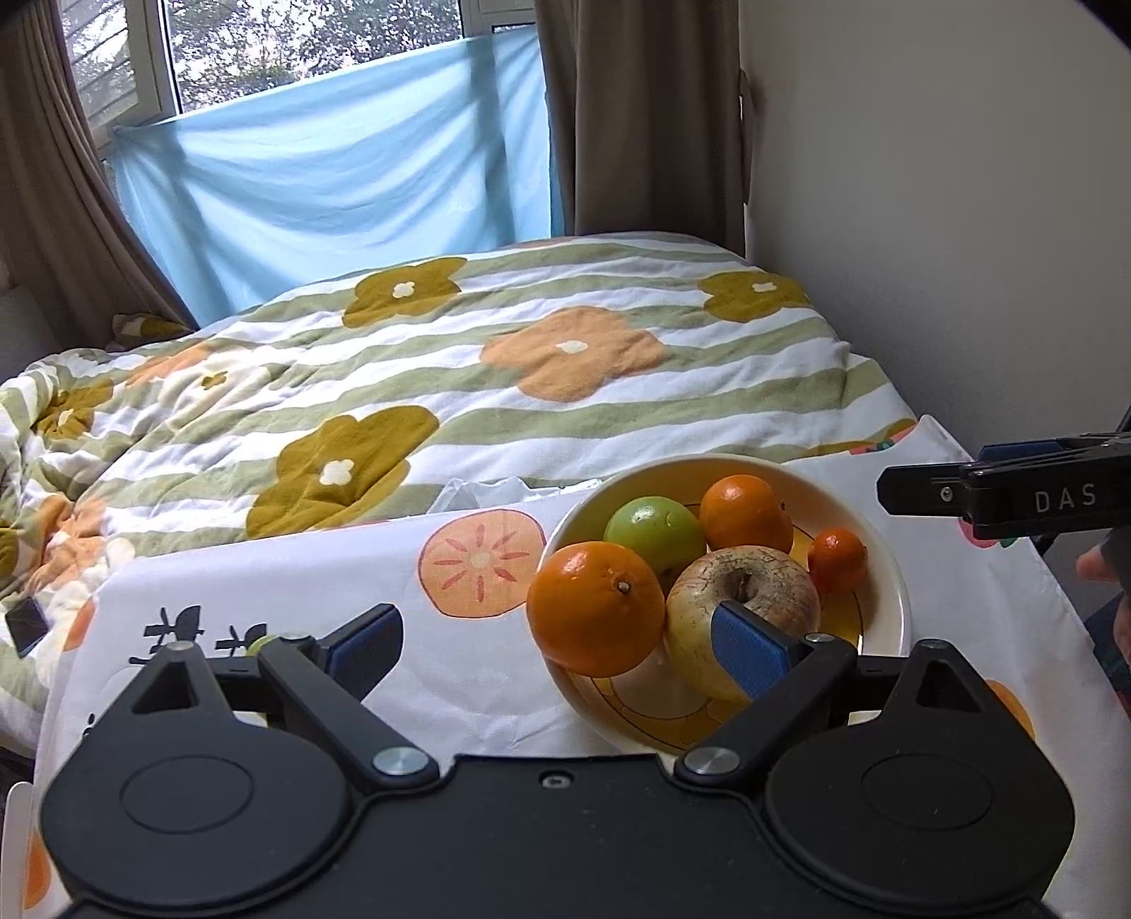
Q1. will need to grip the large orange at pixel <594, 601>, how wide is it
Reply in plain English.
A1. 5.9 centimeters, roughly.

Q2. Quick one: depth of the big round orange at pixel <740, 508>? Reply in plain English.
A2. Depth: 26.1 centimeters.

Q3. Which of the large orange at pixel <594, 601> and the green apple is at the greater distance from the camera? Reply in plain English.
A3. Probably the green apple.

